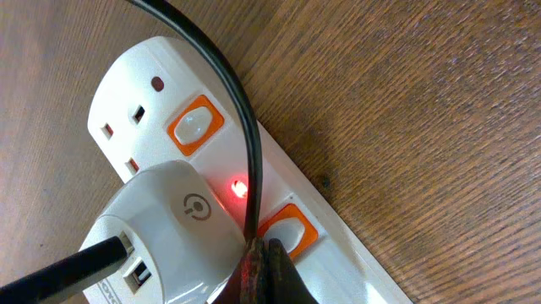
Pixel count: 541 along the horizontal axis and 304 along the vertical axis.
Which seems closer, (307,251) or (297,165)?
(307,251)

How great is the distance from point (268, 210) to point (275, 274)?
0.105 ft

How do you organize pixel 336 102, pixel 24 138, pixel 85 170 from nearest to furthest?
pixel 336 102 < pixel 85 170 < pixel 24 138

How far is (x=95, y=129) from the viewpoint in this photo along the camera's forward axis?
0.441 feet

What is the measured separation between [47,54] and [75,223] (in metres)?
0.126

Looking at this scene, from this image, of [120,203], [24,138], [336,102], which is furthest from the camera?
[24,138]

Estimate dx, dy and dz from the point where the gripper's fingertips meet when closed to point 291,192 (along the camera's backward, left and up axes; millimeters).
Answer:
(-2, -8, 20)

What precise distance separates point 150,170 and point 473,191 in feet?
0.342

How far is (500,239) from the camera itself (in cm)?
8.8

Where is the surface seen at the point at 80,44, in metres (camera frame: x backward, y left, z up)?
(-0.173, 0.119, 0.068)

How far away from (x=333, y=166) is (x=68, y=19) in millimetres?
190

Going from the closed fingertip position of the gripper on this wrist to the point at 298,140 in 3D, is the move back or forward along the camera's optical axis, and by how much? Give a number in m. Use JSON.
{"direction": "forward", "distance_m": 0.020}

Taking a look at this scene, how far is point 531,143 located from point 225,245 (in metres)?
0.096

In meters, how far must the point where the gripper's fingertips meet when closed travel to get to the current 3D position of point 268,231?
0.007

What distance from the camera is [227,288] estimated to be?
0.199 ft

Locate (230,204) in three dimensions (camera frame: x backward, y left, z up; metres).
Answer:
(-0.099, 0.014, -0.019)

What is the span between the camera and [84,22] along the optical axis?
0.551 ft

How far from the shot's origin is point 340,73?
103mm

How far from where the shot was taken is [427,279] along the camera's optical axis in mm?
100

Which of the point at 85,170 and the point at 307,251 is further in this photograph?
the point at 85,170

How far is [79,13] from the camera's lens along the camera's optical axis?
0.553 ft

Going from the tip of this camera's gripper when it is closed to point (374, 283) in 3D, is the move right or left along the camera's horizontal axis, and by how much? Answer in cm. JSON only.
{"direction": "right", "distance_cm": 3.6}

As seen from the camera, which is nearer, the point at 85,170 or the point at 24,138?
the point at 85,170

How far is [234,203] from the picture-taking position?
99mm

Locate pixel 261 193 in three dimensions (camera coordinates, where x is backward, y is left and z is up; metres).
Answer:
(-0.093, 0.002, -0.014)

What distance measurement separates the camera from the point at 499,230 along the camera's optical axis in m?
0.088

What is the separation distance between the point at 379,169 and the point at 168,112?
8.5cm
